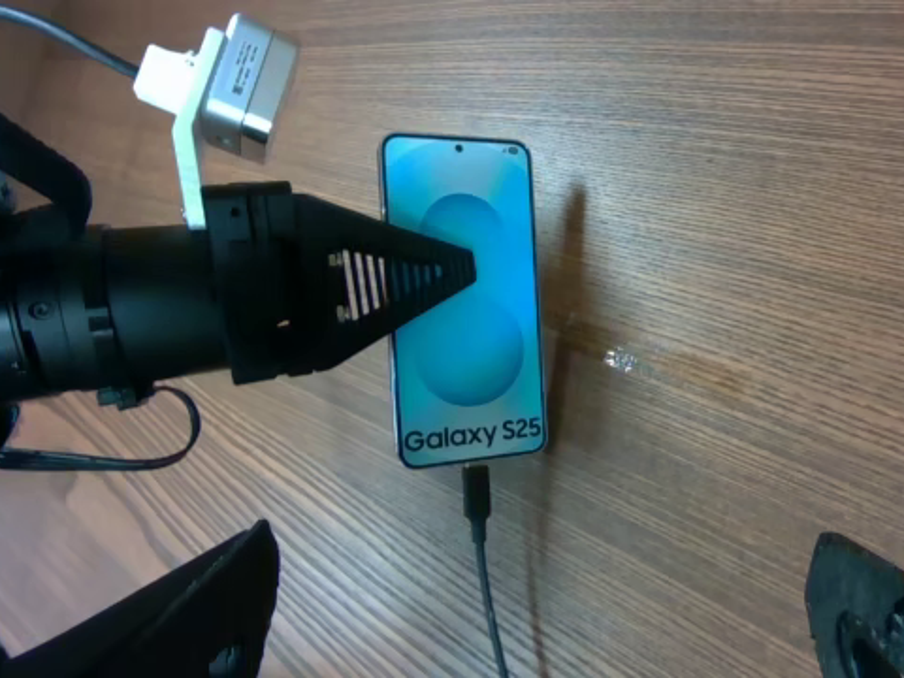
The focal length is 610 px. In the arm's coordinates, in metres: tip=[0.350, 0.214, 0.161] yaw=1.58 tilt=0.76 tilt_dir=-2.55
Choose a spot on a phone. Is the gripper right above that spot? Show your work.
Phone: pixel (466, 360)
Spot straight below the gripper: (739, 495)
Offset right in the image ~ -0.105 m
Offset up in the image ~ 0.056 m
Image right, in the arm's axes = (cos(yaw), sin(yaw)) = (cos(1.58), sin(1.58)) = (-0.009, 1.000)
Image up, in the arm's axes = (-sin(yaw), cos(yaw)) = (-1.000, -0.009)
Move = offset right * image right + offset up * image up = -0.105 * (-0.009, 1.000) + 0.056 * (-1.000, -0.009) = (-0.055, -0.106) m
Goal = tip + move = (0.350, 0.214) + (-0.055, -0.106) = (0.295, 0.108) m
Length of the move = sqrt((-0.055)**2 + (-0.106)**2) = 0.119 m
Lined up (within 0.02 m)? 0.119 >= 0.02, so no
